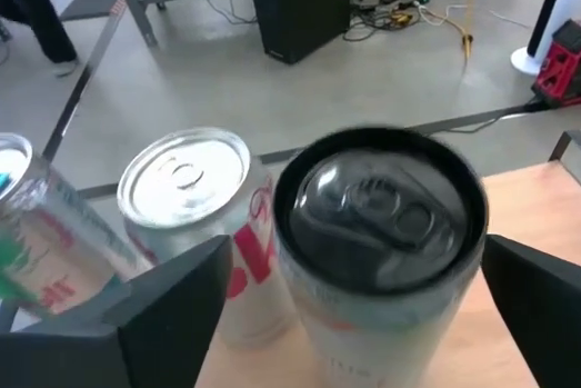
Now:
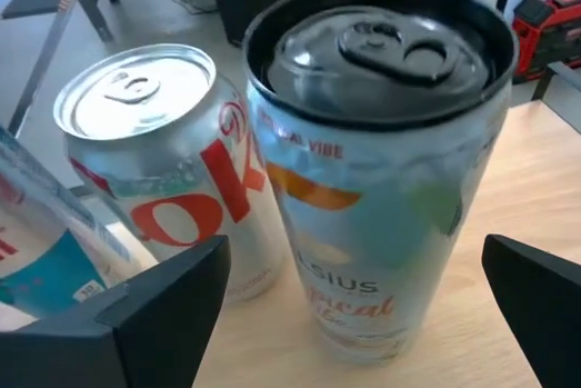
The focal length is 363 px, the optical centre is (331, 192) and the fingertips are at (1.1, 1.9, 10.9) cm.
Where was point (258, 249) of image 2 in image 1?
[274, 304]
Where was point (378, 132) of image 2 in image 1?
[366, 295]
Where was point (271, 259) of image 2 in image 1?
[286, 309]
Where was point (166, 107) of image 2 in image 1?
[207, 192]
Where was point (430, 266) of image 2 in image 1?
[417, 359]
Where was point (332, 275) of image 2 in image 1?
[334, 359]
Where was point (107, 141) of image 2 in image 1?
[159, 229]
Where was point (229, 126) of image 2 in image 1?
[257, 210]
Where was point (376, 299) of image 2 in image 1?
[370, 380]
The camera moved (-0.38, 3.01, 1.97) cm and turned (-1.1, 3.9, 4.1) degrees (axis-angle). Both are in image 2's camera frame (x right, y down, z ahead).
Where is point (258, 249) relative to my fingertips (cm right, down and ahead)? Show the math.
In image 1: (274, 304)
Lens distortion: small
Without the rotation = (274, 304) rotated by (1.1, -3.9, -4.1) degrees = (257, 302)
Parallax in y = 302 - 249 = 53 px
Pixels from centre = 302 - 192 = 110 px
Depth = (focal length * move down - pixels from centre * move ahead) / parallax = (363 * 3.01 - 110 * 1.97) / 53 = (1092.63 - 216.7) / 53 = 875.93 / 53 = 16.5 cm
Right of the camera = (x - centre x) * depth / focal length = (258 - 331) * 16.5 / 363 = -3.3 cm
Down from the camera = (y - centre y) * depth / focal length = (249 - 192) * 16.5 / 363 = 2.6 cm
Offset = (right, down, depth) - fingertips = (-3.3, 2.6, 16.5) - (1.1, 1.9, 10.9) = (-4.4, 0.7, 5.6) cm
Is that point where the fingertips would close? no
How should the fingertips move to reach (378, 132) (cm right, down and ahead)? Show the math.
In image 1: (366, 295)
Lens distortion: small
Without the rotation = (366, 295) rotated by (1.1, -3.9, -4.1) degrees = (348, 285)
Parallax in y = 285 - 132 = 153 px
Pixels from centre = 285 - 192 = 93 px
Depth = (focal length * move down - pixels from centre * move ahead) / parallax = (363 * 3.01 - 93 * 1.97) / 153 = (1092.63 - 183.21) / 153 = 909.42 / 153 = 5.9 cm
Right of the camera = (x - centre x) * depth / focal length = (378 - 331) * 5.9 / 363 = 0.8 cm
Down from the camera = (y - centre y) * depth / focal length = (132 - 192) * 5.9 / 363 = -1.0 cm
Offset = (right, down, depth) - fingertips = (0.8, -1.0, 5.9) - (1.1, 1.9, 10.9) = (-0.3, -2.9, -5.0) cm
Is that point where the fingertips would close? no
